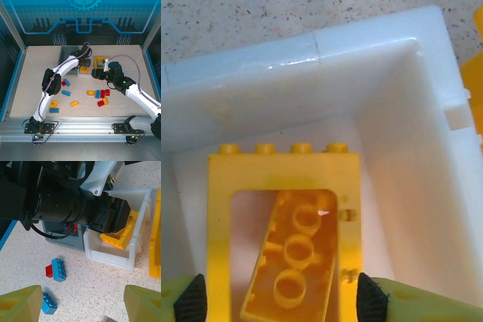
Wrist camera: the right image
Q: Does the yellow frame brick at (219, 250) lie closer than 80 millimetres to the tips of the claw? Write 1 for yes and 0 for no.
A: 1
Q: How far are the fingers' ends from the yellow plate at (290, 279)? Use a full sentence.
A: Measured from the fingertips, the yellow plate at (290, 279) is 42 millimetres away.
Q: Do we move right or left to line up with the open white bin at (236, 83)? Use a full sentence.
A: Horizontally, the open white bin at (236, 83) is offset from the gripper to the left.
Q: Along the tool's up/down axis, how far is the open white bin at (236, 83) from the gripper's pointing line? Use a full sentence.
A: The gripper's vertical error to the open white bin at (236, 83), expressed in its own frame, is 53 millimetres up.
